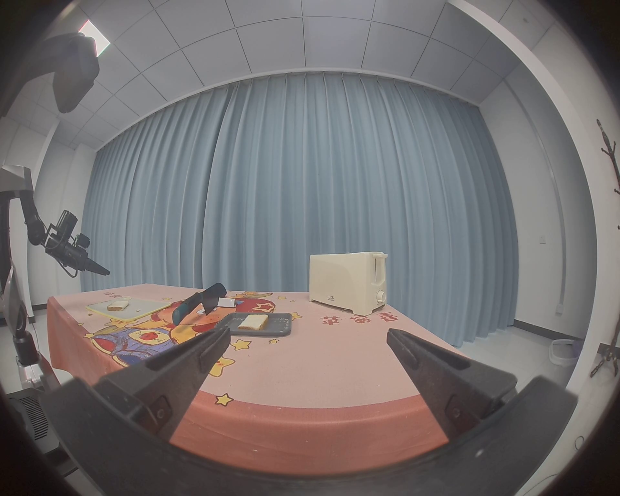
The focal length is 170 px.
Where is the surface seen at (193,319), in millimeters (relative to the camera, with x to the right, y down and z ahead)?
(-281, 175, 344)

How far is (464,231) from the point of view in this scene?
1125mm

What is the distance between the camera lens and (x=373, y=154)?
1.201 m

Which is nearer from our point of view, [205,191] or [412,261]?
[412,261]

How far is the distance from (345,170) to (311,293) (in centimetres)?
103.0

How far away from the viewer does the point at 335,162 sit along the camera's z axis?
1213 millimetres

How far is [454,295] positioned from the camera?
1.112 m

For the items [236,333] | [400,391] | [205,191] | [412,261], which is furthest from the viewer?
[205,191]

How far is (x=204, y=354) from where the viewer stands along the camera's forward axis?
70 millimetres

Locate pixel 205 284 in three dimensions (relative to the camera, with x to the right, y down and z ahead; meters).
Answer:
(-0.800, 0.285, 1.170)

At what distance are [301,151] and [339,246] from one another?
2.663 feet

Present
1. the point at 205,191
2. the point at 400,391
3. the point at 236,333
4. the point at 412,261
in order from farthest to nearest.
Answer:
the point at 205,191, the point at 412,261, the point at 236,333, the point at 400,391

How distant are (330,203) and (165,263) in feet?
4.957

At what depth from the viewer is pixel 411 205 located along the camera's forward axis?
117.0 cm

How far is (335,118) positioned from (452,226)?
4.430ft

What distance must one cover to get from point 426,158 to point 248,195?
1516 mm

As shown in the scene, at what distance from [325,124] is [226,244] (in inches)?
50.34

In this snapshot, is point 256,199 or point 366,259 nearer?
point 366,259

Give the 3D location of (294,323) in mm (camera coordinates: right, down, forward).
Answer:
(-33, 170, 359)

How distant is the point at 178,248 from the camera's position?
123.2cm

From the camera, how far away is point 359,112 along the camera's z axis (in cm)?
122.3

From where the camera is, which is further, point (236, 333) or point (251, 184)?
point (251, 184)

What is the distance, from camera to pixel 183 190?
1271 mm
